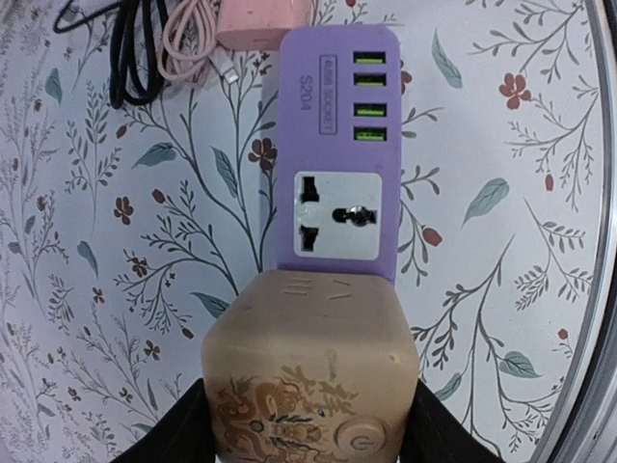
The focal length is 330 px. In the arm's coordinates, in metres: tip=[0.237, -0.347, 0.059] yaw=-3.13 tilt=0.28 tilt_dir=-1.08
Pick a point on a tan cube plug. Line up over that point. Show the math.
Tan cube plug: pixel (310, 357)
Spot straight below the gripper: (306, 396)
Gap right in the picture ~ 0.003 m
Gap up in the picture ~ 0.026 m
Picture right, in the arm's axes = (cos(yaw), sin(yaw)) = (cos(-3.13), sin(-3.13)) = (-1.000, -0.012)
Picture up, in the arm's axes = (-sin(yaw), cos(yaw)) = (0.012, -1.000)
Move = gap right * picture right + gap up * picture up = 0.003 * (-1.000, -0.012) + 0.026 * (0.012, -1.000) = (-0.003, -0.026) m
Goal = tip + move = (0.237, -0.347) + (-0.003, -0.026) = (0.234, -0.373) m
Length of the move = sqrt((-0.003)**2 + (-0.026)**2) = 0.026 m
Lined up before the move (within 0.02 m)? 0.026 >= 0.02, so no
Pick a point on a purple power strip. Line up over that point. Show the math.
Purple power strip: pixel (337, 125)
Spot straight below the gripper: (306, 396)
Gap right in the picture ~ 0.005 m
Gap up in the picture ~ 0.085 m
Picture right, in the arm's axes = (cos(yaw), sin(yaw)) = (cos(-3.13), sin(-3.13)) = (-1.000, -0.012)
Picture up, in the arm's axes = (-sin(yaw), cos(yaw)) = (0.012, -1.000)
Move = gap right * picture right + gap up * picture up = 0.005 * (-1.000, -0.012) + 0.085 * (0.012, -1.000) = (-0.004, -0.085) m
Goal = tip + move = (0.237, -0.347) + (-0.004, -0.085) = (0.233, -0.432) m
Length of the move = sqrt((-0.004)**2 + (-0.085)**2) = 0.085 m
Lined up before the move (within 0.02 m)? 0.085 >= 0.02, so no
